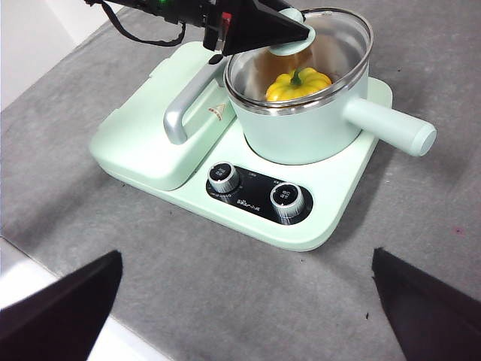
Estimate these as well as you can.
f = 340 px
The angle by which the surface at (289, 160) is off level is 88°.
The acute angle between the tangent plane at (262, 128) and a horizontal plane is 90°.
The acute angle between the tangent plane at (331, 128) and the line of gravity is 1°.
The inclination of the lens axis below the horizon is 50°.
